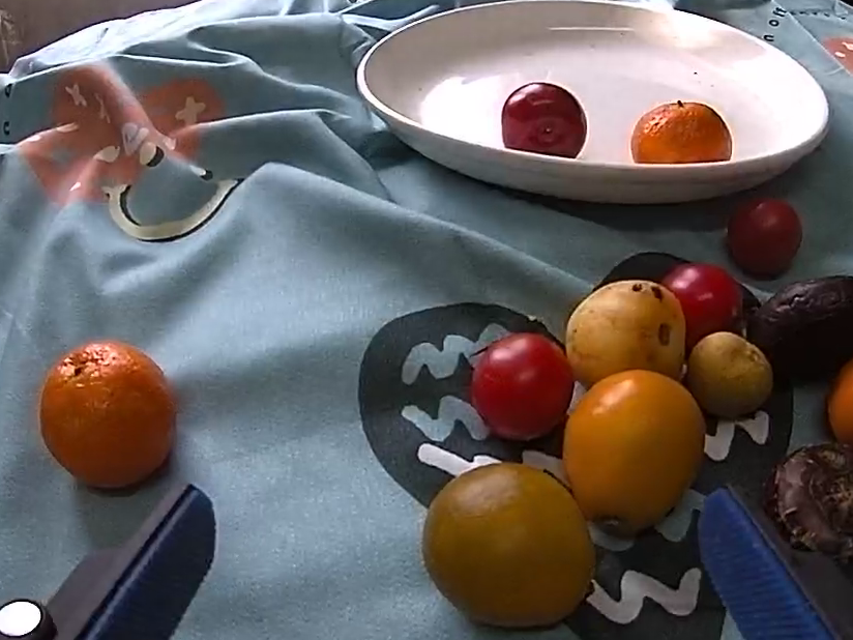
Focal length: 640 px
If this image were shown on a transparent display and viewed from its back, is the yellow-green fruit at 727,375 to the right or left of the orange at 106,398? left
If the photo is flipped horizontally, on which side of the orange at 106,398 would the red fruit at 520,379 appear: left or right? left
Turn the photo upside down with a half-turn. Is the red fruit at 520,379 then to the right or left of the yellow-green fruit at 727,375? right
